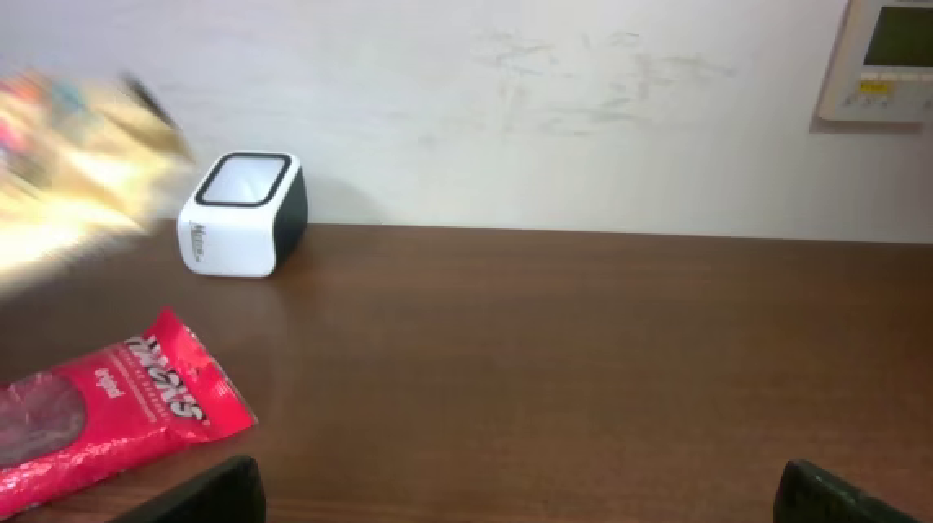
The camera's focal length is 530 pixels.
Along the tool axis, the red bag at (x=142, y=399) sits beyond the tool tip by 183mm.
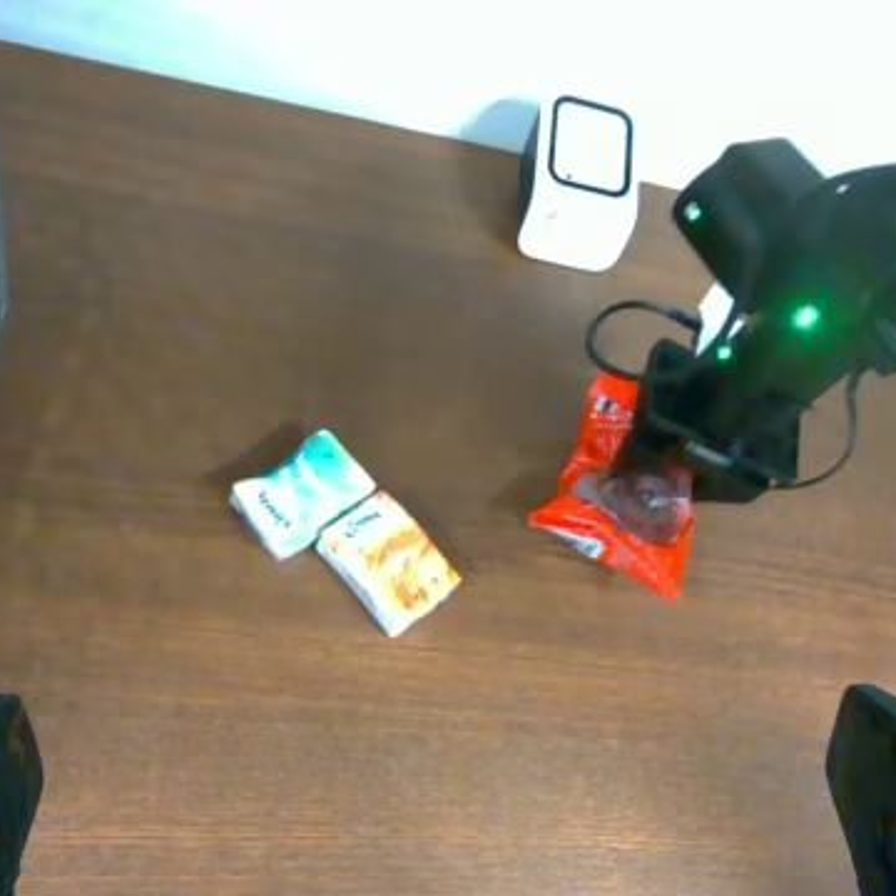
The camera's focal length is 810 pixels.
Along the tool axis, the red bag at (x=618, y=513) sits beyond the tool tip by 370mm.
